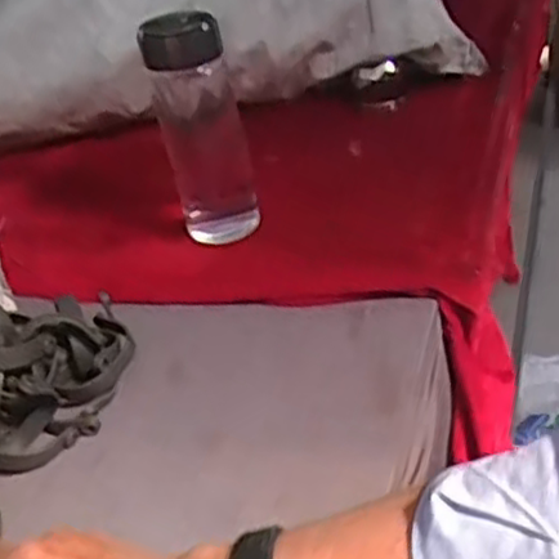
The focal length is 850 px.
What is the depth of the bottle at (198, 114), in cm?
79.5
